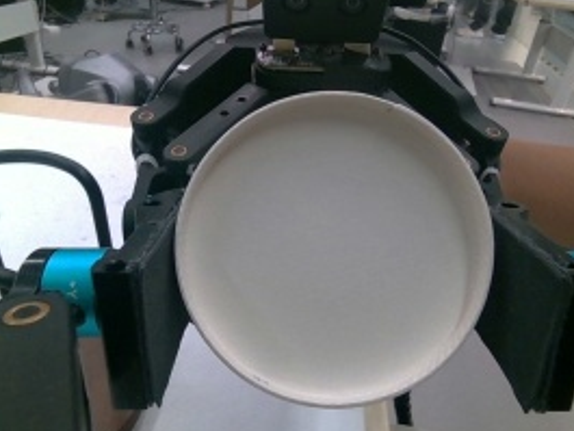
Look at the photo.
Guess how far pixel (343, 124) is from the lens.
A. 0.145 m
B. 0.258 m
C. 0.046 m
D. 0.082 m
D
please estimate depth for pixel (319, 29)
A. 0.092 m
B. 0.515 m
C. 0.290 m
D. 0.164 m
D
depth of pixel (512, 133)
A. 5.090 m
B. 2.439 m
B
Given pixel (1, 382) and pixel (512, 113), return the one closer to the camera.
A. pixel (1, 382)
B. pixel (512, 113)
A
